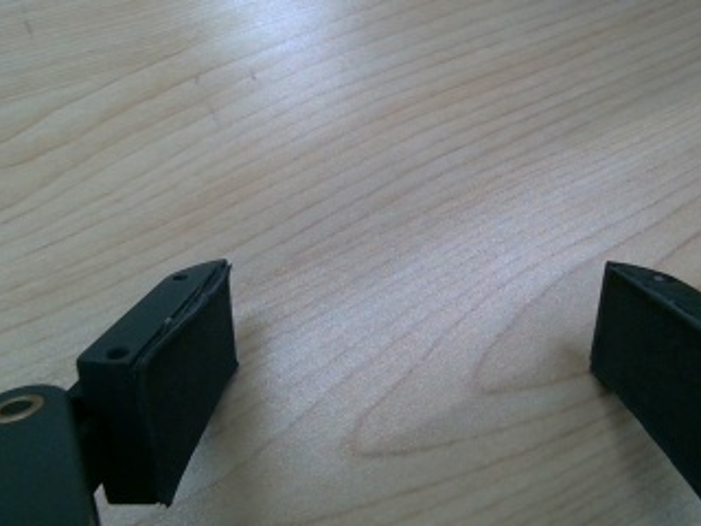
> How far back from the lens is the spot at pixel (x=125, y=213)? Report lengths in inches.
Approx. 4.8 inches.
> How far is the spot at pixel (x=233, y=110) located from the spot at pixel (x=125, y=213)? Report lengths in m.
Approx. 0.042 metres.
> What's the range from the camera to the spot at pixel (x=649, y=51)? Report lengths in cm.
Approx. 14.6 centimetres.
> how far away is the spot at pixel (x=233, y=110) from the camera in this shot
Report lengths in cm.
Approx. 13.9 centimetres.
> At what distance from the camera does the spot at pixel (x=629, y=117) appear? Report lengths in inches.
Approx. 5.2 inches.
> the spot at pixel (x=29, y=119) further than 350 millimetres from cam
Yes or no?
No.
